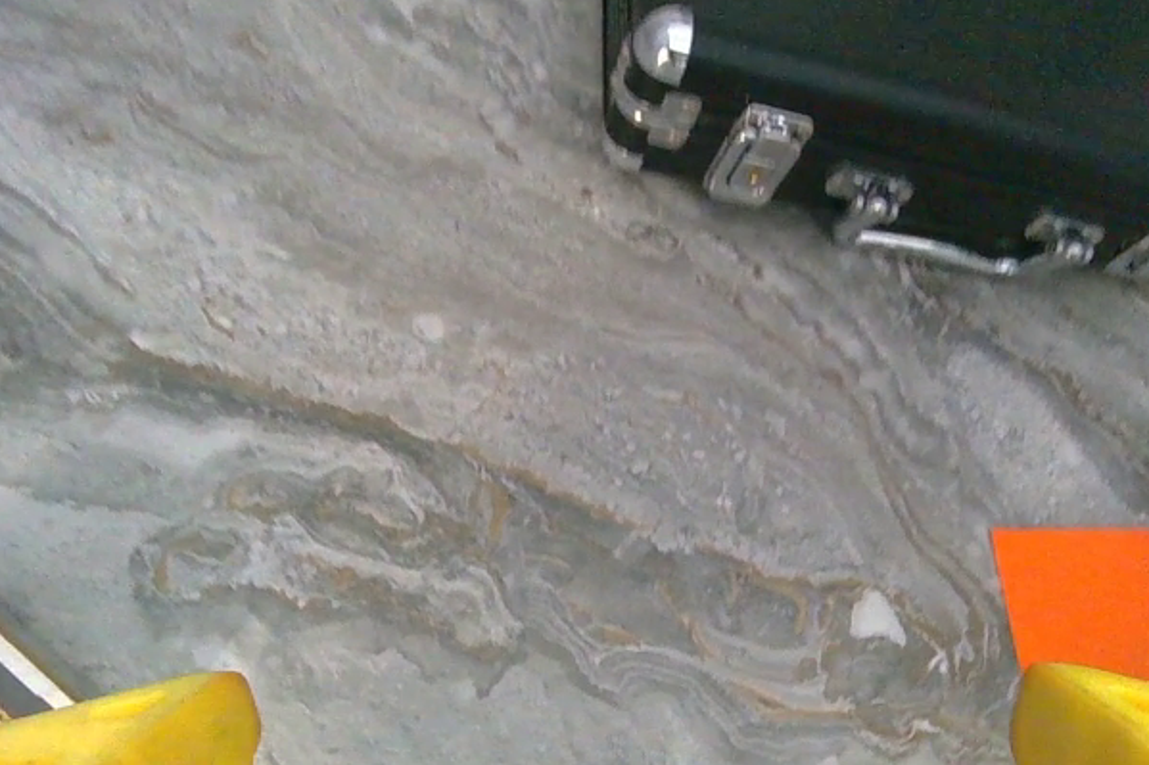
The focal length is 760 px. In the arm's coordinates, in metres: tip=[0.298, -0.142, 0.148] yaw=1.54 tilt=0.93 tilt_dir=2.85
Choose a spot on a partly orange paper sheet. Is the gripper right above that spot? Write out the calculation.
Partly orange paper sheet: at (1098, 599)
Where the gripper would land: (475, 749)
Offset right in the picture ≈ 0.234 m
Offset up in the picture ≈ 0.054 m
Picture right, in the arm's axes = (cos(yaw), sin(yaw)) = (cos(1.54), sin(1.54)) = (0.031, 1.000)
Picture up, in the arm's axes = (-sin(yaw), cos(yaw)) = (-1.000, 0.031)
Move = offset right × picture right + offset up × picture up = 0.234 × (0.031, 1.000) + 0.054 × (-1.000, 0.031) = (-0.047, 0.236) m
Goal = tip + move = (0.298, -0.142) + (-0.047, 0.236) = (0.251, 0.094) m
Distance to move = √((-0.047)² + 0.236²) = 0.241 m
Lined up (within 0.02 m)? 0.241 ≥ 0.02, so no
